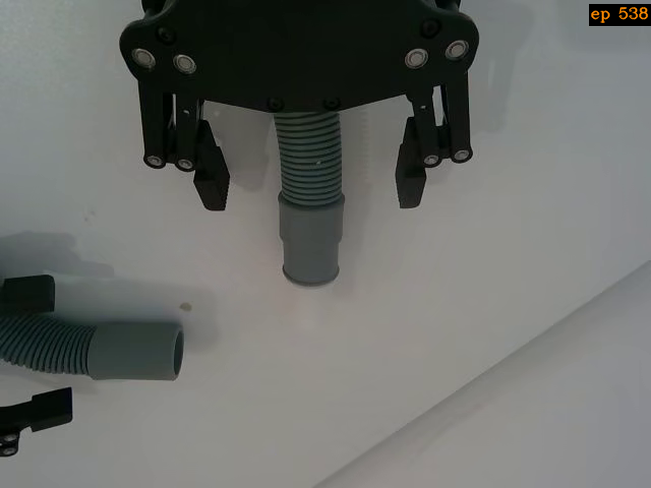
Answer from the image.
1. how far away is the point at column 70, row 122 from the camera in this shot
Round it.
About 15 centimetres from the camera.
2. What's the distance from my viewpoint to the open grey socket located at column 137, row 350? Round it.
19 centimetres from the camera.
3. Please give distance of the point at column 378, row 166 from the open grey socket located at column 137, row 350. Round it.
Approximately 14 centimetres.
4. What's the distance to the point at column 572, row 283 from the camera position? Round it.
It's 18 centimetres away.
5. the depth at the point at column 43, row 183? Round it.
It's roughly 17 centimetres from the lens.
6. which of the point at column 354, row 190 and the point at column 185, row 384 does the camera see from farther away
The point at column 185, row 384 is farther.
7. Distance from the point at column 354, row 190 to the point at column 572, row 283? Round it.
Straight line: 11 centimetres.
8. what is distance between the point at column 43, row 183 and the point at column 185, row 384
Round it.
Straight line: 13 centimetres.
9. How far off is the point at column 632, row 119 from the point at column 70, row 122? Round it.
About 21 centimetres, straight-line.
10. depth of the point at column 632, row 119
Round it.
The camera is 14 centimetres from the point at column 632, row 119.
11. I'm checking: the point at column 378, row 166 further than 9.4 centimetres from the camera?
yes
